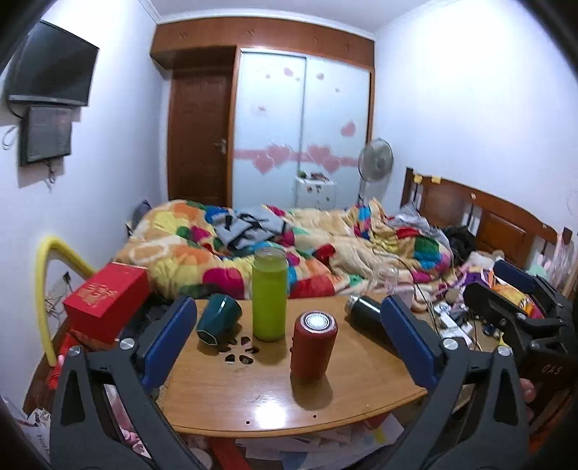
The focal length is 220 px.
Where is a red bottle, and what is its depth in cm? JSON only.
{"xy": [313, 347], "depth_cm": 27.2}
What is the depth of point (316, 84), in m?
2.017
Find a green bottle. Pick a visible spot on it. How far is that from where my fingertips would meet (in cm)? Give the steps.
Where the fingertips would meet: at (288, 292), depth ≈ 13.1 cm
Green bottle: at (269, 295), depth ≈ 36.2 cm
Ahead = object depth − fingertip depth = 36.2 − 13.1 = 23.1 cm
Right of the fingertips ≈ -3.3 cm
Down from the fingertips ≈ 6.7 cm
Straight-line distance = √(ahead² + right² + down²) = √(23.1² + (-3.3)² + 6.7²) = 24.3 cm
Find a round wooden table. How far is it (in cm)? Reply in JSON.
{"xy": [274, 404], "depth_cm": 26.6}
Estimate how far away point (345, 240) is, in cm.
103.6
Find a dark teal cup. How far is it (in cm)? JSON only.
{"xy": [217, 318], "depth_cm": 36.8}
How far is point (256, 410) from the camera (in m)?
0.254
